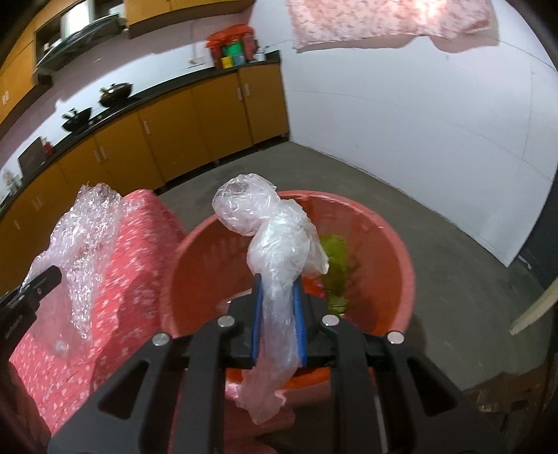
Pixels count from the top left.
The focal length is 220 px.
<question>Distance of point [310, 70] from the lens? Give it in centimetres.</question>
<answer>roughly 116.9 centimeters</answer>
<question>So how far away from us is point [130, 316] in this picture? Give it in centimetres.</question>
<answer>roughly 18.7 centimeters</answer>
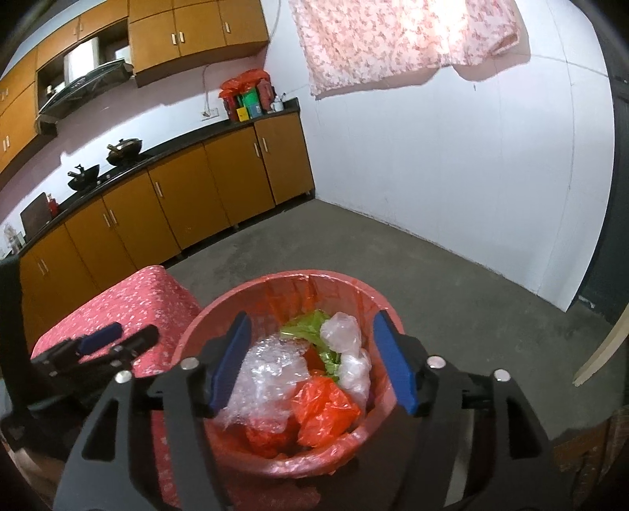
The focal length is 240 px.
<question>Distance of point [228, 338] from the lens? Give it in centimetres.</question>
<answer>roughly 9.3 centimeters</answer>
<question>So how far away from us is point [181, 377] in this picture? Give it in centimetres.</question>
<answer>roughly 6.4 centimeters</answer>
